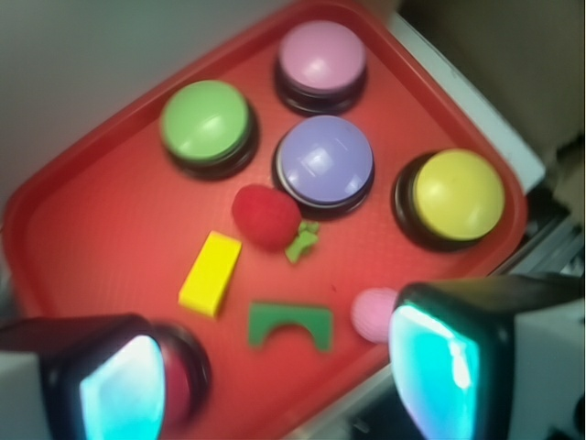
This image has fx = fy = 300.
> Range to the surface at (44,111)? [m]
0.237
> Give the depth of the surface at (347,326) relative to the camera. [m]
0.245
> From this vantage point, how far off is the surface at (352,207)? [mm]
247
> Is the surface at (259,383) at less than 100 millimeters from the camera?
No
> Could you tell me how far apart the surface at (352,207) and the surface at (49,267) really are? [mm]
275
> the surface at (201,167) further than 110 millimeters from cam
Yes
